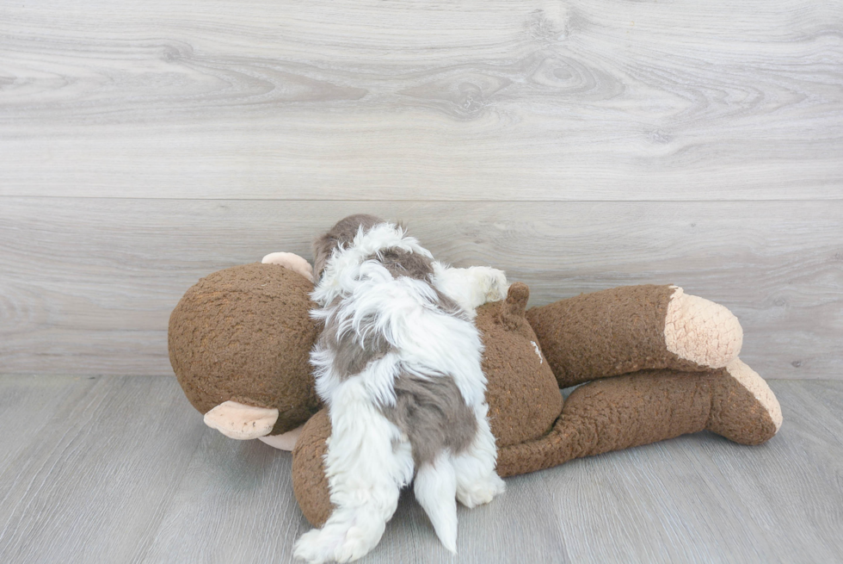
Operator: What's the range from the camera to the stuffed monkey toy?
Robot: Approx. 67.7 cm
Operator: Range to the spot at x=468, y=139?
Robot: Approx. 77.0 cm
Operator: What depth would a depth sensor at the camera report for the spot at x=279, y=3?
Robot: Approx. 73.6 cm
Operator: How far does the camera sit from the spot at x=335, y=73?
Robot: Approx. 75.2 cm
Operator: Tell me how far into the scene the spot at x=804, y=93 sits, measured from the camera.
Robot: Approx. 76.0 cm
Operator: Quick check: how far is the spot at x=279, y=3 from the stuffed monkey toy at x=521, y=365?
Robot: Approx. 44.6 cm
